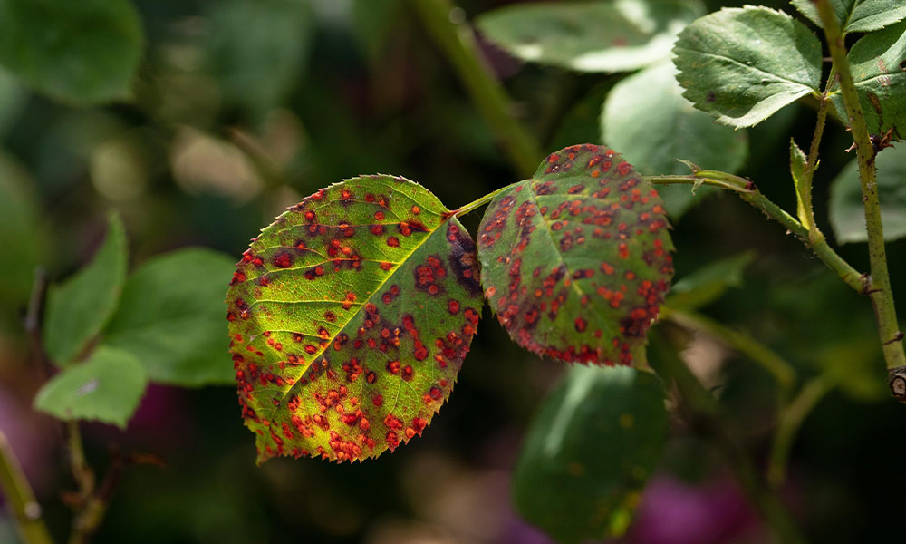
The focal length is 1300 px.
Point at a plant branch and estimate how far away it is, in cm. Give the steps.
Pixel: (779, 218)
Opposite edges: (647, 176), (861, 274)
Apparent size = sqrt((861 - 647)^2 + (274 - 176)^2) = 235 px
Physical size ≈ 3.4 cm
Distance from the camera = focal length * physical size / apparent size = 1300 * 3.4 / 235 = 18.8 cm
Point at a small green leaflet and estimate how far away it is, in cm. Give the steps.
Pixel: (351, 320)
Opposite edges: (262, 461), (417, 184)
Apparent size = sqrt((417 - 262)^2 + (461 - 184)^2) = 317 px
Physical size ≈ 4.8 cm
Distance from the camera = focal length * physical size / apparent size = 1300 * 4.8 / 317 = 19.7 cm
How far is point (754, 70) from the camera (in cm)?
20.1
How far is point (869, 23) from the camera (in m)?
0.199
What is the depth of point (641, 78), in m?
0.271
